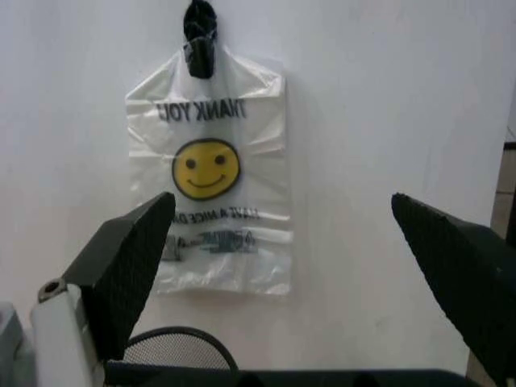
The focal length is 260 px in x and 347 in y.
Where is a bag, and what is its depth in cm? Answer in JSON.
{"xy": [211, 189], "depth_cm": 49.1}
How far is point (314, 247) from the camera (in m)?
0.52
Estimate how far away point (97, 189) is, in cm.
54.3
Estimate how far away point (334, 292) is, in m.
0.53
